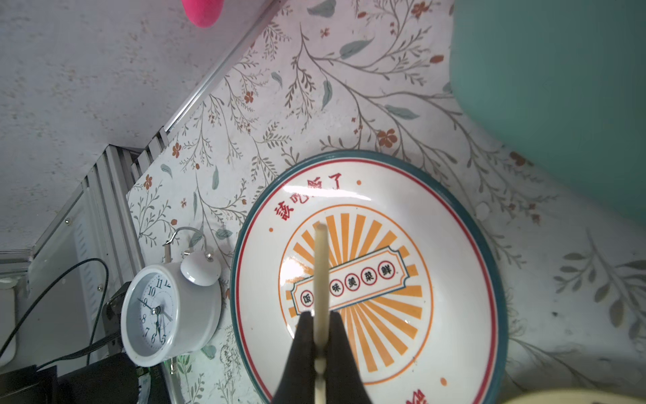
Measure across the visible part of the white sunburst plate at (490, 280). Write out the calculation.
Real size ≈ 20.0 cm
Edges: (230, 277), (500, 277)
Size in pixels = 500 - 230 = 270 px
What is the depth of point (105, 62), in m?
0.29
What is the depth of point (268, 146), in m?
0.24
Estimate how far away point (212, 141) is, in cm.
27.2
